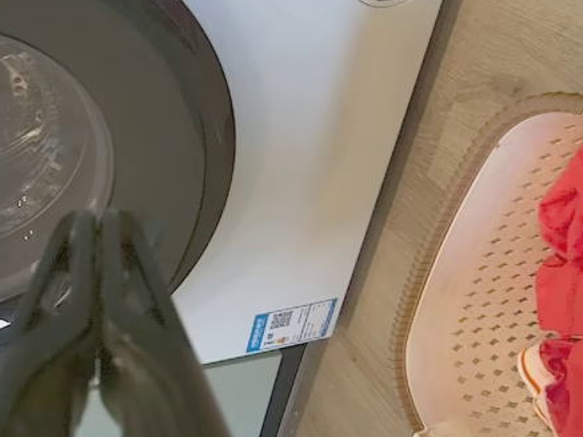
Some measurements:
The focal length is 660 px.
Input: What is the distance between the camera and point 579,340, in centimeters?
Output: 53.7
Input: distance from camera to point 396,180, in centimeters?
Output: 77.2
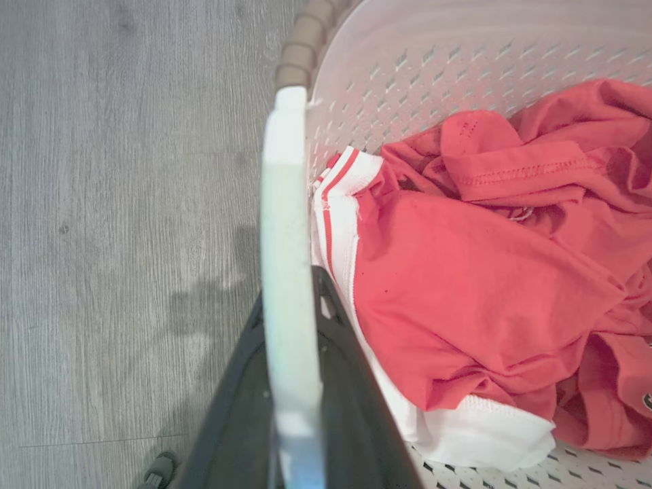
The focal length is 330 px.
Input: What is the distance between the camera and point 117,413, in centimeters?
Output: 35.0
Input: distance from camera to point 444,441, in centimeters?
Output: 17.7
